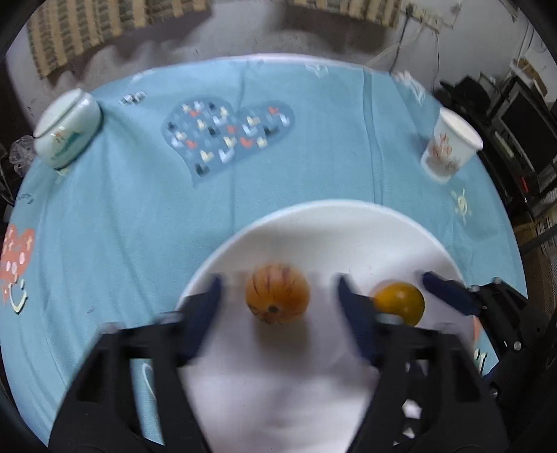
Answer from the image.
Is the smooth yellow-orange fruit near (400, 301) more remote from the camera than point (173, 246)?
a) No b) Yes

a)

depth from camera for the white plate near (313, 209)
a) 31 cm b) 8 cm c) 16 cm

c)

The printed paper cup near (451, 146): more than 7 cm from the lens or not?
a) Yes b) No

a)

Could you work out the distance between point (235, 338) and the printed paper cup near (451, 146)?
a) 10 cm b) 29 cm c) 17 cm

b)

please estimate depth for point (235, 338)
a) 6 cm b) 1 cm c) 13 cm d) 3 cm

c)

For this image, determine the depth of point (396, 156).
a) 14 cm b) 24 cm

b)

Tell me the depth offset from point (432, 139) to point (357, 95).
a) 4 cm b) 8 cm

b)

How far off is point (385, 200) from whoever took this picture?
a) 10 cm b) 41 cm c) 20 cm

c)

